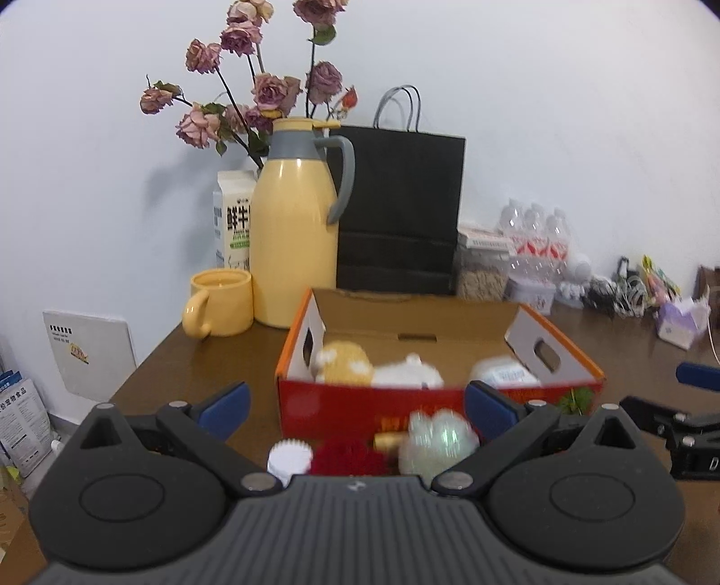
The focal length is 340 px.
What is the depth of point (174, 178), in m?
0.663
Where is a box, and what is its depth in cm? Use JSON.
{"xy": [453, 334], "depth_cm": 49.7}
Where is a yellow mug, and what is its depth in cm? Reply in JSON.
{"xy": [218, 307], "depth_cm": 44.4}
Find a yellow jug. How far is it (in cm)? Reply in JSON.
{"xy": [296, 208], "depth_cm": 44.7}
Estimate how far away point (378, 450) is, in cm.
24.4
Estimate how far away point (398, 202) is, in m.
0.590
